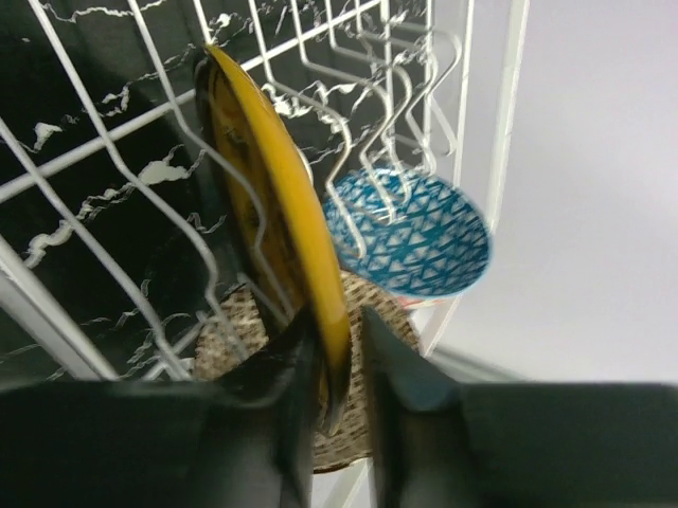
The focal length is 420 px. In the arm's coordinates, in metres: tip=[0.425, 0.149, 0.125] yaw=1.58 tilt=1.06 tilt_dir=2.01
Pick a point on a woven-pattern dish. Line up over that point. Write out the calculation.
Woven-pattern dish: pixel (352, 425)
Spot straight below the gripper: (137, 240)
Error right in the image ≈ 0.012 m
Error up in the image ≈ -0.073 m
Image right, in the arm's axes = (cos(yaw), sin(yaw)) = (cos(1.58), sin(1.58)) = (-0.009, 1.000)
Image up, in the arm's axes = (-sin(yaw), cos(yaw)) = (-1.000, -0.009)
Move = error right × image right + error up × image up = 0.012 × (-0.009, 1.000) + (-0.073) × (-1.000, -0.009) = (0.073, 0.013) m
New position = tip + move = (0.425, 0.149) + (0.073, 0.013) = (0.498, 0.162) m
Length of the move = √(0.073² + 0.013²) = 0.074 m
Lined up before the move (within 0.02 m)? 0.074 ≥ 0.02, so no
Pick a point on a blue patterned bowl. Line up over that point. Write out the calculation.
Blue patterned bowl: pixel (418, 234)
Spot straight below the gripper: (137, 240)
Error right in the image ≈ 0.175 m
Error up in the image ≈ -0.048 m
Image right, in the arm's axes = (cos(yaw), sin(yaw)) = (cos(1.58), sin(1.58)) = (-0.009, 1.000)
Image up, in the arm's axes = (-sin(yaw), cos(yaw)) = (-1.000, -0.009)
Move = error right × image right + error up × image up = 0.175 × (-0.009, 1.000) + (-0.048) × (-1.000, -0.009) = (0.046, 0.175) m
New position = tip + move = (0.425, 0.149) + (0.046, 0.175) = (0.471, 0.324) m
Length of the move = √(0.046² + 0.175²) = 0.181 m
Lined up before the move (within 0.02 m)? 0.181 ≥ 0.02, so no
